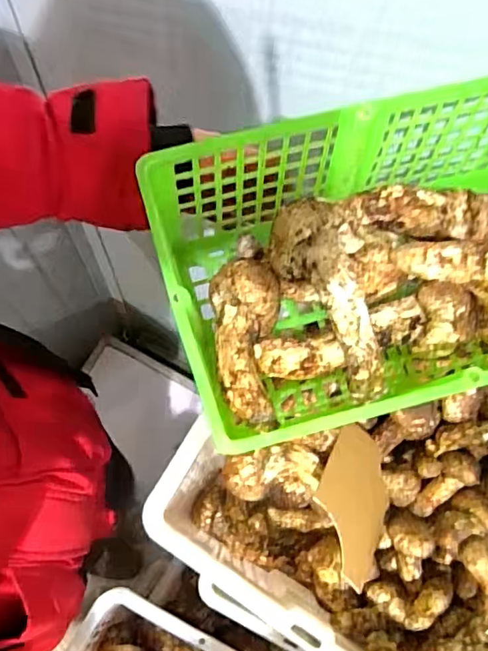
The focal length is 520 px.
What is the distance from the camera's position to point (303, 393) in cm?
42.5

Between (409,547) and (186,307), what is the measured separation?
0.303 meters

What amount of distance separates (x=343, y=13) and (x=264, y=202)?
0.184m

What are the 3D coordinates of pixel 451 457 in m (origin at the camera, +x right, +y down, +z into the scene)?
(0.198, 0.132, 0.485)

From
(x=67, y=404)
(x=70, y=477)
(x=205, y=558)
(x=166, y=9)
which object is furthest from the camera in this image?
(x=166, y=9)

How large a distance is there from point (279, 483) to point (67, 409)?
23.2cm

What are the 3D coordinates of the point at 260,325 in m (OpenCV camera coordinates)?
(0.012, 0.007, 0.408)

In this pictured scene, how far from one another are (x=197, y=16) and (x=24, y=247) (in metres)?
0.639

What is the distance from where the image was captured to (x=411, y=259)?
15.71 inches

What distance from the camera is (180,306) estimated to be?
13.53 inches

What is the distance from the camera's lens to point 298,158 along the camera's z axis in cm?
42.9

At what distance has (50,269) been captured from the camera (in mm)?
1202

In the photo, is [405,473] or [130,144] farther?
[405,473]

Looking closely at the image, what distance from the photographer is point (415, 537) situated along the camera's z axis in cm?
45.1

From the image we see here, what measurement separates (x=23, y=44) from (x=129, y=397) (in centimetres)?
85.4

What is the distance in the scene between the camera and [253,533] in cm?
45.3

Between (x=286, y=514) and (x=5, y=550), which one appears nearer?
(x=5, y=550)

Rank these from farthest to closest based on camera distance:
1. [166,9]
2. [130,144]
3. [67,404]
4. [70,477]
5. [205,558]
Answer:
1. [166,9]
2. [67,404]
3. [70,477]
4. [130,144]
5. [205,558]

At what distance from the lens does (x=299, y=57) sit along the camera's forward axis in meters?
0.561

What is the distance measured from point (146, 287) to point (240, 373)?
4.794 feet

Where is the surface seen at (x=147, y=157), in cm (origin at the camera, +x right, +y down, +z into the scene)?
(-6.6, -10.7, 38.3)

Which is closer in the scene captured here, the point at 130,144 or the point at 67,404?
the point at 130,144

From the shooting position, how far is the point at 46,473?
45.0 centimetres
